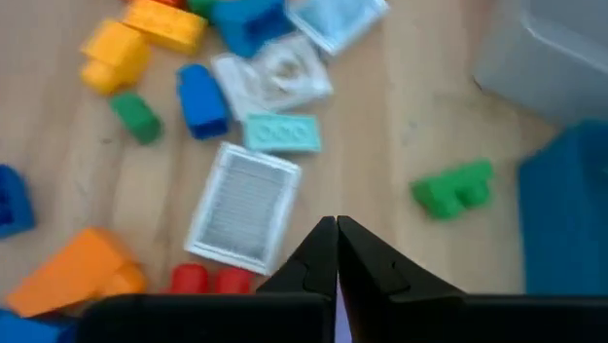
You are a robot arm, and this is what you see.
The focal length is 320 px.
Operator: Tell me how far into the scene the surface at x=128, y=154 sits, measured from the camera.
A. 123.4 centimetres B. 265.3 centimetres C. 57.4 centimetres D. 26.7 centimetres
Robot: D. 26.7 centimetres
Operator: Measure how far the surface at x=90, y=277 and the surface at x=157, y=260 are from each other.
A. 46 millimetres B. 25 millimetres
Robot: A. 46 millimetres
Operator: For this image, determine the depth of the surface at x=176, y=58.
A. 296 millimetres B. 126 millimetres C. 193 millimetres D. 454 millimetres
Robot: A. 296 millimetres
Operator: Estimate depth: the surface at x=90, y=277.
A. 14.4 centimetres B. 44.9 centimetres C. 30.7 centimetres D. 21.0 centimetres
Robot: D. 21.0 centimetres
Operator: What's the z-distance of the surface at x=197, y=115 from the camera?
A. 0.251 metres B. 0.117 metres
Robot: A. 0.251 metres
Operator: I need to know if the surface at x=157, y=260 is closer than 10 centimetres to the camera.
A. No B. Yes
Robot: A. No
